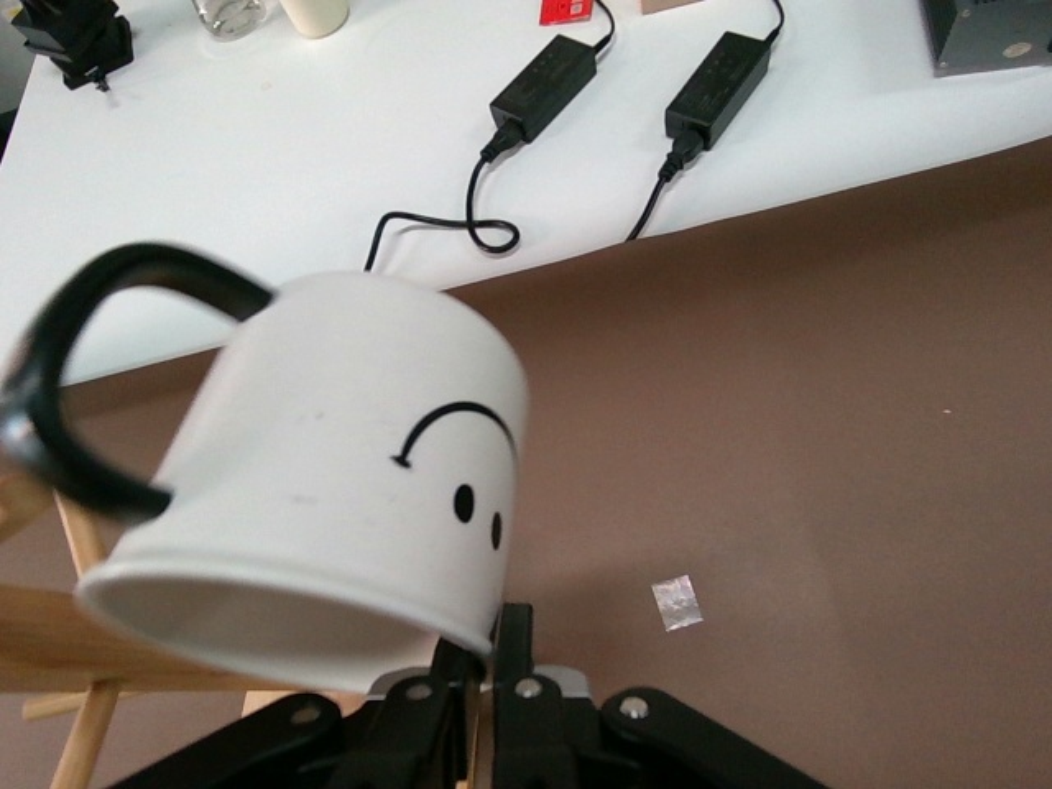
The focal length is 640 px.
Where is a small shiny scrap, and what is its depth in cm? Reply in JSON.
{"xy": [678, 605], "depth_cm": 40.2}
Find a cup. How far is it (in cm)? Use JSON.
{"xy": [329, 477], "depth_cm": 12.7}
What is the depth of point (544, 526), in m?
0.442
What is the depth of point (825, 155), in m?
0.528
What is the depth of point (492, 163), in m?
0.601
